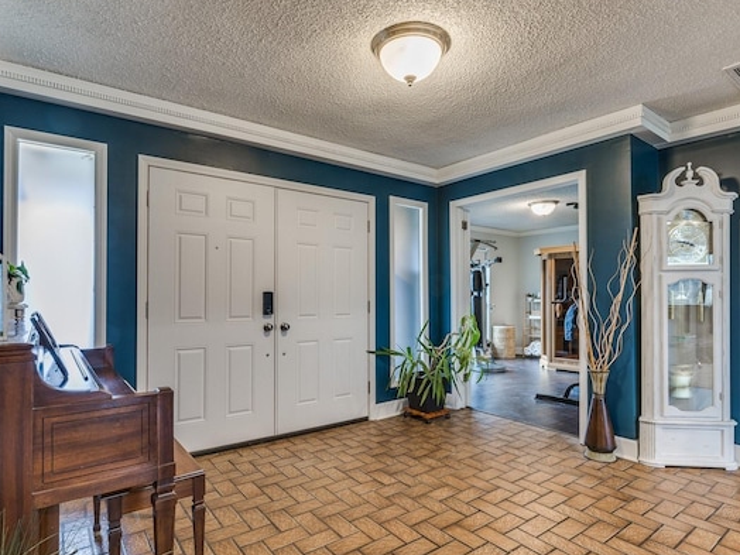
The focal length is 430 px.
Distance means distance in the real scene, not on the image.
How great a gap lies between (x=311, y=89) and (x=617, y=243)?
2.50m

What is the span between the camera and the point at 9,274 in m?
2.06

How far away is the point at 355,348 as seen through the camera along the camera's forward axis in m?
4.08

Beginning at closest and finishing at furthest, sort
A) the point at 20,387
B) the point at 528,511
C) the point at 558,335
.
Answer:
1. the point at 20,387
2. the point at 528,511
3. the point at 558,335

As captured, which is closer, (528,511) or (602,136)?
(528,511)

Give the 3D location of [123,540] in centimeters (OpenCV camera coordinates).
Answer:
(-123, 131, 206)

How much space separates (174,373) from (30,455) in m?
1.91

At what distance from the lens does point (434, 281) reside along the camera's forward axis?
15.4 ft

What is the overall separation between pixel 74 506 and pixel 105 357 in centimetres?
98

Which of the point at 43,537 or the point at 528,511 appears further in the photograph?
the point at 528,511

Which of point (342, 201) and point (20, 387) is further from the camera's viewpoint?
point (342, 201)

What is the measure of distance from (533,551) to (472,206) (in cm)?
336

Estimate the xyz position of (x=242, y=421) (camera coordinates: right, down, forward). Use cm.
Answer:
(-102, 115, 336)

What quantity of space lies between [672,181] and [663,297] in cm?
85

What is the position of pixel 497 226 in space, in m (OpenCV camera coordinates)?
(2.34, -0.92, 7.98)

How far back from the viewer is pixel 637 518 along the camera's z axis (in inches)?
90.0

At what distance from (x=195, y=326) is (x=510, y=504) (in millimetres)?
2430

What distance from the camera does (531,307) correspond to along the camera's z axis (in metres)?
8.60

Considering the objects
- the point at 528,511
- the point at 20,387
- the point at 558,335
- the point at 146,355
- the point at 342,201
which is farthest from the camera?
the point at 558,335

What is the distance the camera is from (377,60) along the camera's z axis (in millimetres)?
2450

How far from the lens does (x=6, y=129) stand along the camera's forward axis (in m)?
2.56

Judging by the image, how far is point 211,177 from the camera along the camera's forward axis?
3301 millimetres

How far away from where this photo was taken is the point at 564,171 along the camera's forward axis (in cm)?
367
